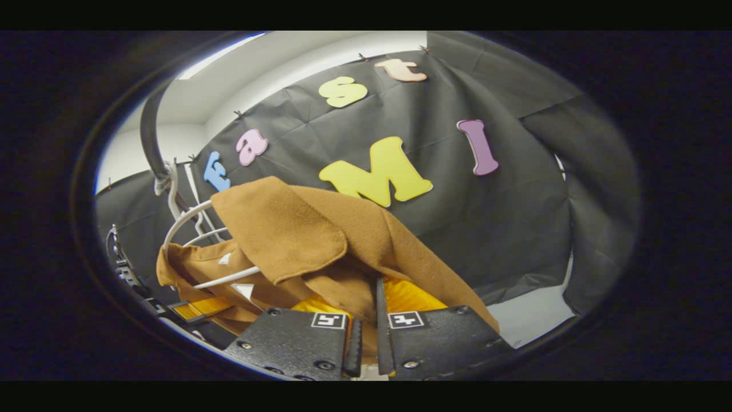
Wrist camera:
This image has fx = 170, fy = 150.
Determine the additional camera distance of point (359,133) over point (383,326).
a: 19.3 inches
b: 39.6 inches
c: 27.7 inches
a
Depth of point (282,176) from the viewer?
a: 13.2 inches
b: 26.1 inches
c: 52.0 inches
d: 103.4 inches
b
Which one is less deep in the scene, point (262,140) or point (238,182)?
a: point (238,182)
b: point (262,140)
b
Camera distance of point (227,175)?
a: 26.2 inches
b: 116.8 inches
c: 55.3 inches
a
Give me the direct distance from point (383,326) to point (282,176).
a: 29.7 inches
b: 20.7 inches
a
Judge whether point (433,194) lies more than 58 inches away from the camera.
a: Yes
b: No
b
what's the real distance point (238,182) to point (359,133)
a: 13.9 inches
b: 26.5 inches
b
